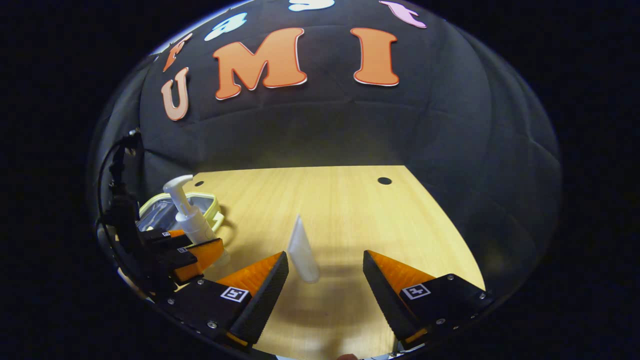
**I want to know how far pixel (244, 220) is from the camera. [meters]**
Seen from the camera, pixel (244, 220) lies at a depth of 0.413 meters.

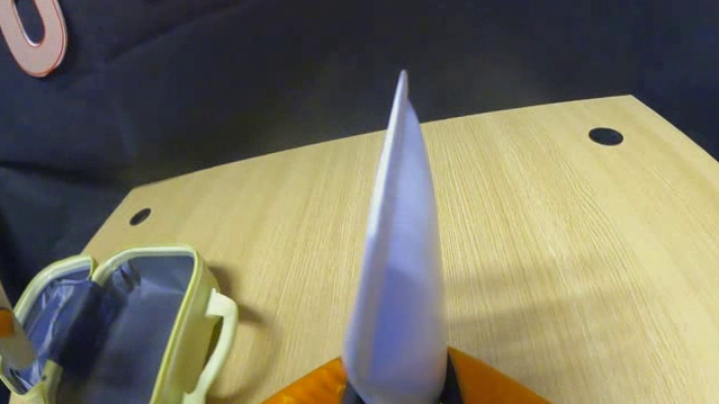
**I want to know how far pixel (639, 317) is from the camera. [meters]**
Seen from the camera, pixel (639, 317) lies at a depth of 0.229 meters.

